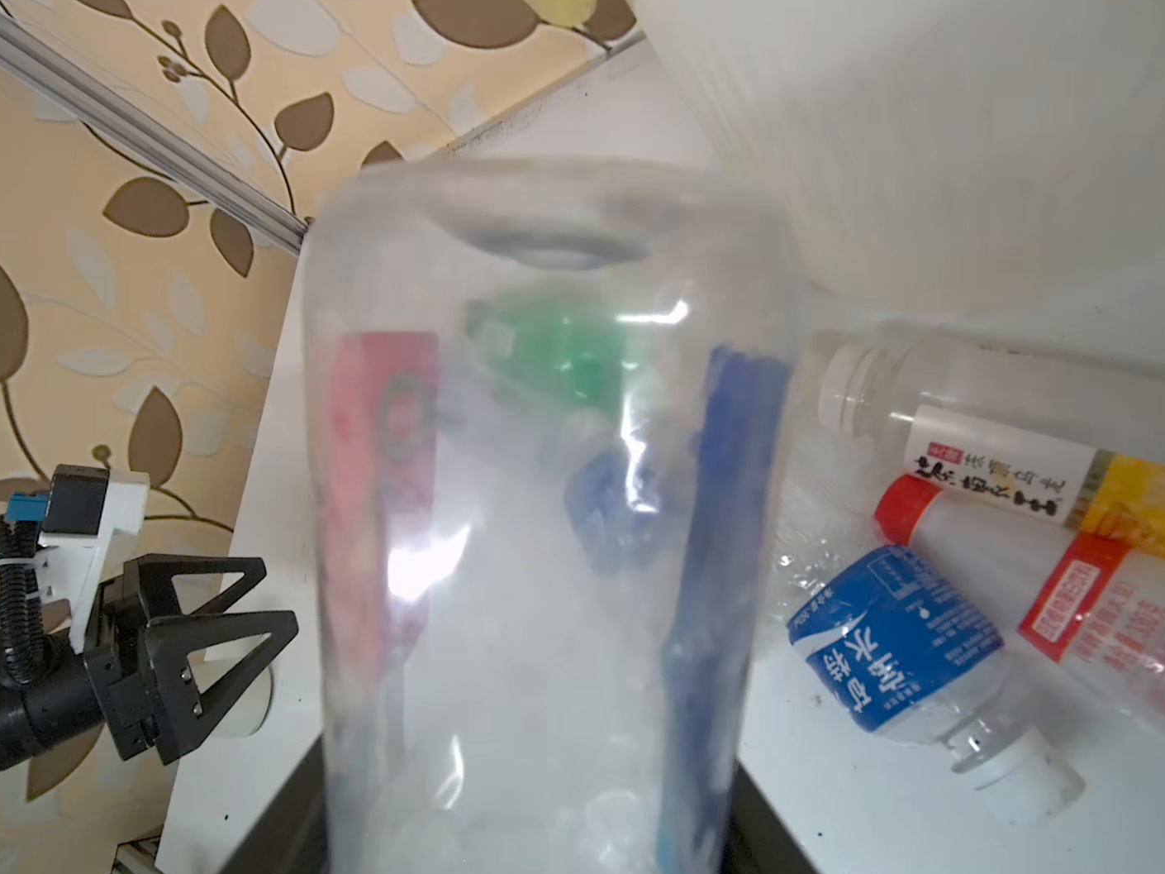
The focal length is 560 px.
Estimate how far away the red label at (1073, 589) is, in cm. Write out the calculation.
True size: about 4.5 cm
Edges: (1037, 648), (1106, 537)
Apparent size = sqrt((1106 - 1037)^2 + (648 - 537)^2) = 131 px
Depth = focal length * true size / apparent size = 560 * 4.5 / 131 = 19.2 cm
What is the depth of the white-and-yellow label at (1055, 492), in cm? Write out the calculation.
True size: about 3.1 cm
Edges: (1048, 520), (1070, 442)
Apparent size = sqrt((1070 - 1048)^2 + (520 - 442)^2) = 81 px
Depth = focal length * true size / apparent size = 560 * 3.1 / 81 = 21.4 cm
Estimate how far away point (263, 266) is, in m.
0.799
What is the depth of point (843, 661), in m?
0.220
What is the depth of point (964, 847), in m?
0.225
